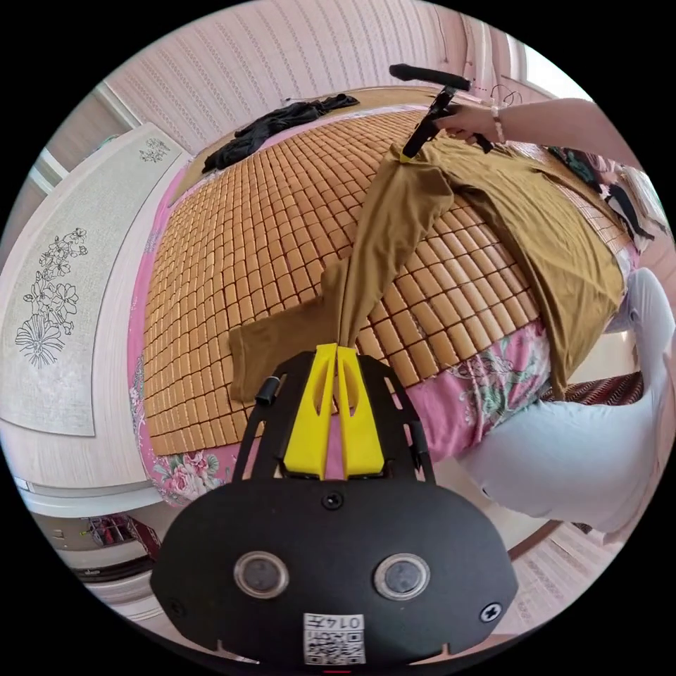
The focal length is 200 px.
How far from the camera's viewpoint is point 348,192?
0.326m

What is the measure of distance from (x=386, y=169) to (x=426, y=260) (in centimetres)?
24.2

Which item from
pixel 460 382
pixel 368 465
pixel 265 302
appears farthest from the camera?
pixel 265 302

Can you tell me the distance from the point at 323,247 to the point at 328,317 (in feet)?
0.419

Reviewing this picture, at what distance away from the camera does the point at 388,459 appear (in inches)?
2.44

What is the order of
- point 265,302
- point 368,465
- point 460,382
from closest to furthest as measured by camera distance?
point 368,465, point 460,382, point 265,302

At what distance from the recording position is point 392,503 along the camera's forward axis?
4.4 cm

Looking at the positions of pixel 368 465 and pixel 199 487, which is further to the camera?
pixel 199 487

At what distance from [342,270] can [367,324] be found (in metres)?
0.084

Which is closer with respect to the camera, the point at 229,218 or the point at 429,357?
the point at 429,357

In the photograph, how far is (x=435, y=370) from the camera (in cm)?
22.4

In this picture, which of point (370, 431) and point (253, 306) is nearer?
point (370, 431)

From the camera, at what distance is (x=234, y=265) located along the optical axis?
13.47 inches

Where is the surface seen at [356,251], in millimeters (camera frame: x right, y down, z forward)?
(23, -134, 268)

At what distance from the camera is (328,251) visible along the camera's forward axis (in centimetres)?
29.7

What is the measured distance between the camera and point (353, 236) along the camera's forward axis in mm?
294

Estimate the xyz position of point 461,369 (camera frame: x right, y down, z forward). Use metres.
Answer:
(0.150, 0.031, 0.218)

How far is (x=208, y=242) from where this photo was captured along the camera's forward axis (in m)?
0.381

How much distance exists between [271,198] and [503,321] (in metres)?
0.516

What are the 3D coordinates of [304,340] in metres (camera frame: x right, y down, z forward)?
(-0.050, -0.006, 0.270)

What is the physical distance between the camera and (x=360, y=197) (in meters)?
0.316

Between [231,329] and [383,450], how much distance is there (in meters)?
0.317

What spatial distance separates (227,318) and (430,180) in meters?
0.457
